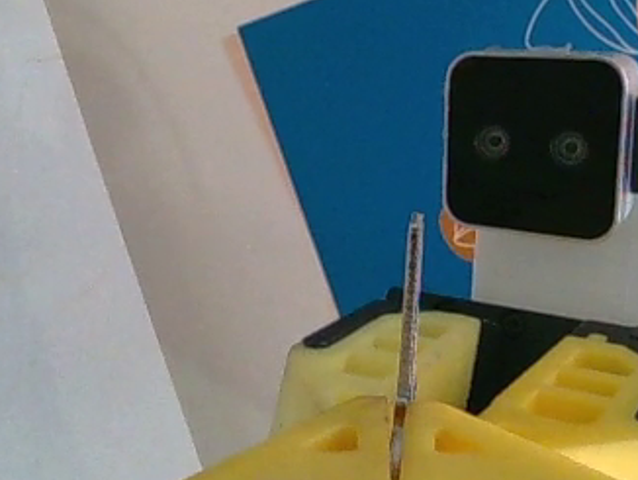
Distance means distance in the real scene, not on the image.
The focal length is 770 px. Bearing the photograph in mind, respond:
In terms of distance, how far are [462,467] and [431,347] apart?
0.235 feet

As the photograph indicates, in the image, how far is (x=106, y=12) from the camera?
0.664 metres

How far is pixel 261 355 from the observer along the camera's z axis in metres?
0.661

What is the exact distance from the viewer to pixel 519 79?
0.556ft

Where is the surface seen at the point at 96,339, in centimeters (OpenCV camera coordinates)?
(-13.9, 6.1, 51.0)

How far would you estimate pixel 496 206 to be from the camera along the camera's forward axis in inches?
7.01

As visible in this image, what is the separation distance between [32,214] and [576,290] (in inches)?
15.22

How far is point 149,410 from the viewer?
54.9 centimetres

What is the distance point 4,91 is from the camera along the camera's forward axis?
499 mm

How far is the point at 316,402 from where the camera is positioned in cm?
12.0

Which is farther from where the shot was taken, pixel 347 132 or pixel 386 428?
pixel 347 132

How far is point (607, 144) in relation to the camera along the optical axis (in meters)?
0.162

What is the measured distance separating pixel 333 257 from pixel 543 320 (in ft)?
1.581

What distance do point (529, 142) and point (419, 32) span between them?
0.489 metres

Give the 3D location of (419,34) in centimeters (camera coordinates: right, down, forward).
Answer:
(8.5, -17.4, 63.4)

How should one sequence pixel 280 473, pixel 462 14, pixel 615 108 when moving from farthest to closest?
pixel 462 14, pixel 615 108, pixel 280 473

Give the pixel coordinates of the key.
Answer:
(411, 314)

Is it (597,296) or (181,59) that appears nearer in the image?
(597,296)
